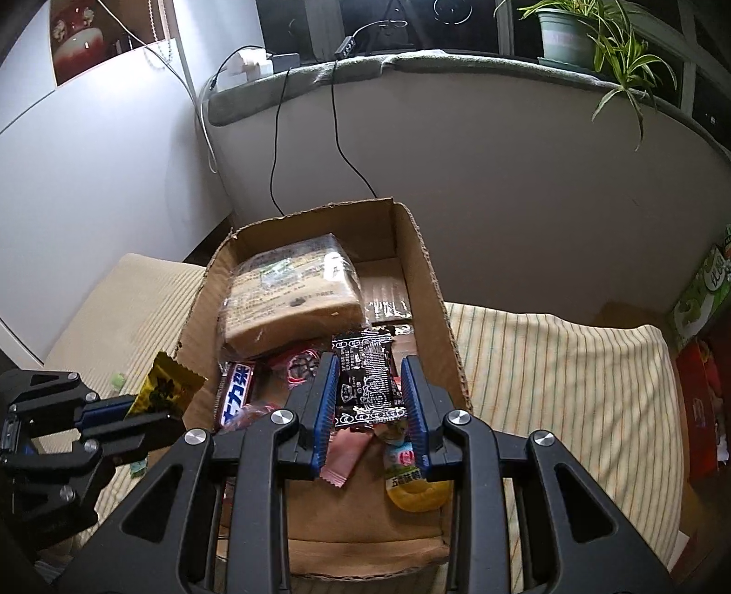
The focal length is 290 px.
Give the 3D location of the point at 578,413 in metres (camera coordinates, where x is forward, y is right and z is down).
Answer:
(0.149, 0.151, 0.084)

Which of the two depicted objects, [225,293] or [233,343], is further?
[225,293]

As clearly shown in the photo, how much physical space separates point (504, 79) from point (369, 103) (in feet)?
0.721

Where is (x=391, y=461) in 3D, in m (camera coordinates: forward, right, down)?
(0.141, 0.015, 0.092)

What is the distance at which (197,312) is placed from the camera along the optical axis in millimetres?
193

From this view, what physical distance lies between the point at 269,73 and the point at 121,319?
1.662 ft

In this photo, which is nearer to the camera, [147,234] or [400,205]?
[400,205]

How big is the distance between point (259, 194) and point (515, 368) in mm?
628

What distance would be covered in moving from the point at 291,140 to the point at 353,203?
13.65 inches

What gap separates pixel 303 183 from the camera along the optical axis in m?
0.547

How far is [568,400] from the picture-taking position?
0.158 m

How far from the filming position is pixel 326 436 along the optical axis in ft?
0.268

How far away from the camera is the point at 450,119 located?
0.368 metres

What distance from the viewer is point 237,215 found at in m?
0.694

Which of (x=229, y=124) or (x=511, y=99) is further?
(x=229, y=124)

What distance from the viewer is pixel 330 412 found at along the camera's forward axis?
9.3 centimetres

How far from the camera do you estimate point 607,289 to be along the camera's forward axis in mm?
455

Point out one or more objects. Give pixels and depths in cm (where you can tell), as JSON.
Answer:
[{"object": "striped cloth", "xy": [564, 368], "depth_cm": 17.2}, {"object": "wrapped bread loaf", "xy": [289, 300], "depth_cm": 20.4}, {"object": "yellow-capped jelly cup", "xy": [418, 489], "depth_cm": 12.4}, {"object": "pink wrapper", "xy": [347, 456], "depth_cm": 15.2}, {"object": "black snack packet", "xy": [368, 382]}, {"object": "open cardboard box", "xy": [424, 257], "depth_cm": 18.6}]
